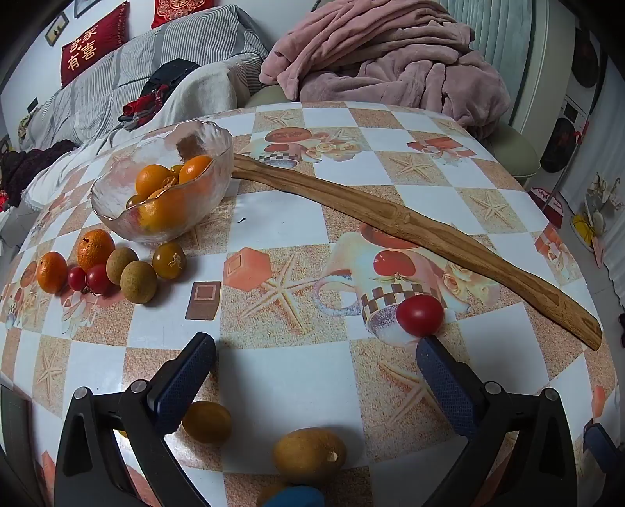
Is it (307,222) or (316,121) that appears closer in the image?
(307,222)

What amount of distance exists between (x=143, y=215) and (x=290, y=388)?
0.416 ft

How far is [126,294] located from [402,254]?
0.569 ft

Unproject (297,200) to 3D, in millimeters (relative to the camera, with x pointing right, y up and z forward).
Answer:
(-14, 50, 178)

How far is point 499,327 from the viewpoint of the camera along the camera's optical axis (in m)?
0.11

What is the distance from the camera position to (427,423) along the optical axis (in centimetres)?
8.7

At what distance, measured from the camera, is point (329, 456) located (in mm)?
68

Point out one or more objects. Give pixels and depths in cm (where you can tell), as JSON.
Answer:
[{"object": "glass bowl", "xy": [164, 183]}, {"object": "red tomato", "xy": [420, 315], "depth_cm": 10.5}]

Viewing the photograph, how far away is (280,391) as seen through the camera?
10.0cm

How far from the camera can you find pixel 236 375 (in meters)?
0.10

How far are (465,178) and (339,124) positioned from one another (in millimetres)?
164

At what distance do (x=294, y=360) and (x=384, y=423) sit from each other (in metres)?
0.05

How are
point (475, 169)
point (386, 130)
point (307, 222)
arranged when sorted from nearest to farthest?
1. point (307, 222)
2. point (475, 169)
3. point (386, 130)

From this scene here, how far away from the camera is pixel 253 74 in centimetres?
63.8

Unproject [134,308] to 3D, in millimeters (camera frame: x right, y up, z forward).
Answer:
(-117, -27, 122)

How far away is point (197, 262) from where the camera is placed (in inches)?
5.65

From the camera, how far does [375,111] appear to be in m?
0.29

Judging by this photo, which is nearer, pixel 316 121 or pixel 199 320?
pixel 199 320
